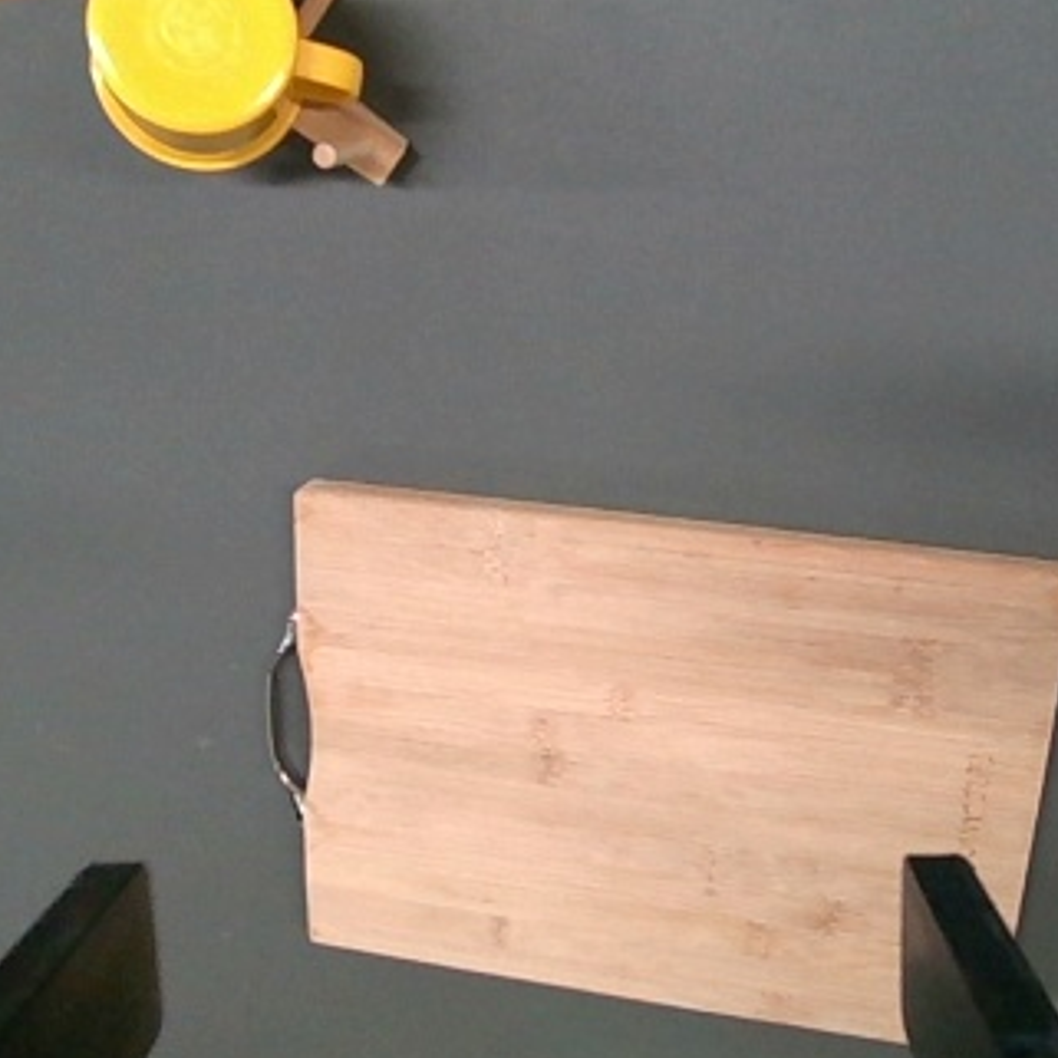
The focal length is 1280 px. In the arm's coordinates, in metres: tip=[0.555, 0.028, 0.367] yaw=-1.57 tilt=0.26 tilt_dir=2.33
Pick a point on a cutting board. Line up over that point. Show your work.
Cutting board: pixel (637, 756)
Where the gripper would land: (764, 370)
Error right in the picture: about -0.052 m
Error up in the picture: about -0.172 m
Picture right, in the arm's axes = (cos(yaw), sin(yaw)) = (cos(-1.57), sin(-1.57)) = (0.001, -1.000)
Picture up, in the arm's axes = (-sin(yaw), cos(yaw)) = (1.000, 0.001)
Move = error right * picture right + error up * picture up = -0.052 * (0.001, -1.000) + (-0.172) * (1.000, 0.001) = (-0.172, 0.052) m
Target = tip + move = (0.555, 0.028) + (-0.172, 0.052) = (0.383, 0.080) m
Length of the move = sqrt((-0.172)^2 + 0.052^2) = 0.180 m
Lined up before moving (within 0.02 m)? 0.180 >= 0.02, so no
